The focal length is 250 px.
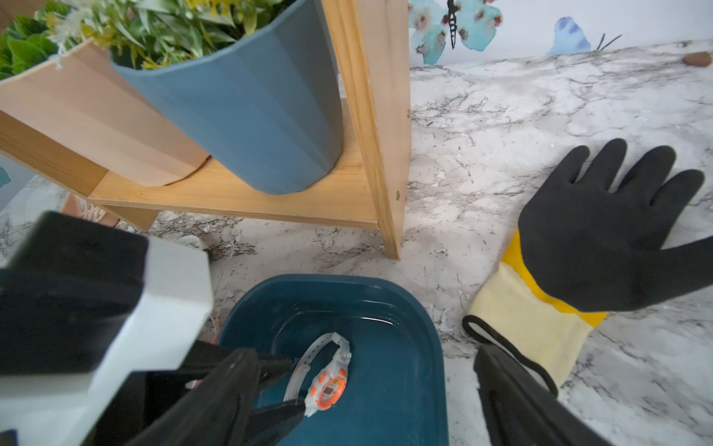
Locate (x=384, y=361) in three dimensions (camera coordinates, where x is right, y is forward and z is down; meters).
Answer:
(0.023, 0.215, 0.112)

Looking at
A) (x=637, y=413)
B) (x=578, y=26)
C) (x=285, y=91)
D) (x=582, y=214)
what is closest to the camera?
(x=285, y=91)

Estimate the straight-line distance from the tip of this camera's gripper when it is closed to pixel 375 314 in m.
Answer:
0.138

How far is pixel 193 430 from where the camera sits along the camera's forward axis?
0.065m

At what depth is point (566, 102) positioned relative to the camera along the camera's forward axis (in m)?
0.317

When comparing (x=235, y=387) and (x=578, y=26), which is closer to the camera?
(x=235, y=387)

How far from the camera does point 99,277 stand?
0.056 metres

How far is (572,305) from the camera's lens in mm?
197

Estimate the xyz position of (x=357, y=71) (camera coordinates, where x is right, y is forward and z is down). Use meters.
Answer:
(0.000, 0.099, -0.056)

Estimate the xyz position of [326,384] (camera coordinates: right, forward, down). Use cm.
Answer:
(-2.4, 19.0, 11.6)

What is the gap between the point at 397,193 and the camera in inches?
8.13

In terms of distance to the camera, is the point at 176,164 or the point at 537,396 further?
the point at 176,164

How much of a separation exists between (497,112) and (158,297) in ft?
1.274

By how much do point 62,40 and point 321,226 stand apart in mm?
223

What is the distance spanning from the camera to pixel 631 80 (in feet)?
1.025

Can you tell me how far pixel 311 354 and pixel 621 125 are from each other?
1.346 ft

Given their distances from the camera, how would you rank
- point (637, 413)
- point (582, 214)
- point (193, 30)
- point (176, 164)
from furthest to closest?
1. point (176, 164)
2. point (582, 214)
3. point (637, 413)
4. point (193, 30)

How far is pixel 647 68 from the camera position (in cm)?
31.7

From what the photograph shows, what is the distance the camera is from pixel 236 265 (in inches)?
11.67

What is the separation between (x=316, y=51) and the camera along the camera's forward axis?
0.151 metres

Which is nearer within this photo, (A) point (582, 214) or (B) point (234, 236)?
(A) point (582, 214)

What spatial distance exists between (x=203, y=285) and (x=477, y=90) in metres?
0.405

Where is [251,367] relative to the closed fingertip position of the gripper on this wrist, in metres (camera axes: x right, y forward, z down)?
(-0.038, -0.008, -0.003)

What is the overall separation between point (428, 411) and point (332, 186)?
18.6cm

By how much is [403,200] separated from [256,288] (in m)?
0.156

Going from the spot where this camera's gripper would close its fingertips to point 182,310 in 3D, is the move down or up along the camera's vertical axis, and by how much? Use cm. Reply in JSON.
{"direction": "up", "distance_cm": 2.8}

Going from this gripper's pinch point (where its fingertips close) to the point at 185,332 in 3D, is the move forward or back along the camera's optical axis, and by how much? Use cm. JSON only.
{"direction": "back", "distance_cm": 2.6}
